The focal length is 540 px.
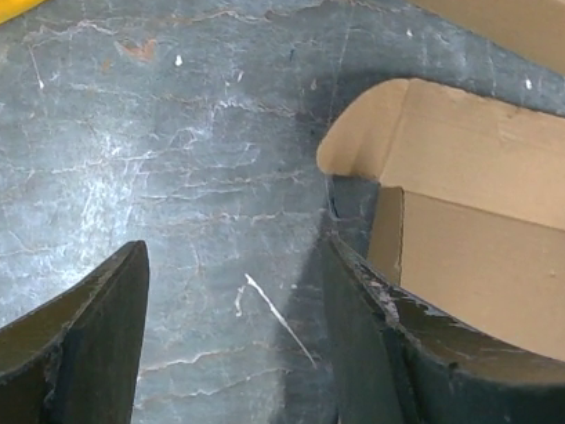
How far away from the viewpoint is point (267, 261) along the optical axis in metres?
0.30

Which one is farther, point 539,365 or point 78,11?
point 78,11

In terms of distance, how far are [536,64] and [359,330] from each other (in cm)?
25.5

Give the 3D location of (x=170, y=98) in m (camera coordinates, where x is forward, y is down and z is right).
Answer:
(0.278, -0.060, -0.059)

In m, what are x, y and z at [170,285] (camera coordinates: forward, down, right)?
(0.298, 0.040, -0.062)

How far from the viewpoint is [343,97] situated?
29.0 cm

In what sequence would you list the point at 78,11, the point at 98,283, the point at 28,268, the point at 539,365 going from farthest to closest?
the point at 28,268 > the point at 78,11 > the point at 98,283 > the point at 539,365

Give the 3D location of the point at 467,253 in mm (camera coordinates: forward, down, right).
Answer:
(316, 23, 104)

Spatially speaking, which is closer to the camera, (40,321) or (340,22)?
(40,321)

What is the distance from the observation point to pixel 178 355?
30.6 cm

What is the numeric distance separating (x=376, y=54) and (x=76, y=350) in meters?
0.24

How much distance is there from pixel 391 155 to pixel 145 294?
0.621 feet

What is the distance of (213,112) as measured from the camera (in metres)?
0.28

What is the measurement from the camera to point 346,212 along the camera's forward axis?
302 millimetres

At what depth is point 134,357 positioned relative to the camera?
5.06 inches

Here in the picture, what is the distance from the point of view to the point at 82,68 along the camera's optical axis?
26.9 centimetres

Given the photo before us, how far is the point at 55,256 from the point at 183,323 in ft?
0.26

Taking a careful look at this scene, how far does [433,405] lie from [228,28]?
0.24 meters

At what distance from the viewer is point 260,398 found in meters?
0.32

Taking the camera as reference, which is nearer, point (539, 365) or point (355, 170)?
point (539, 365)

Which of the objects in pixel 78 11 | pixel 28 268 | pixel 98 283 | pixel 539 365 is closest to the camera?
pixel 539 365

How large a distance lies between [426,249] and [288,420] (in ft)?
0.42

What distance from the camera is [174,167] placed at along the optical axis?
0.28 meters
